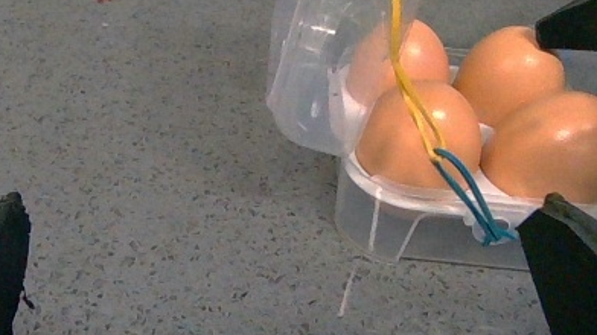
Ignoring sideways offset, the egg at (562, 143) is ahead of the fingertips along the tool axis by 8.7 centimeters.
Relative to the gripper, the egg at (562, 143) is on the right.
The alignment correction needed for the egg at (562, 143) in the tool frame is 10.5 centimeters to the right and 4.7 centimeters down.
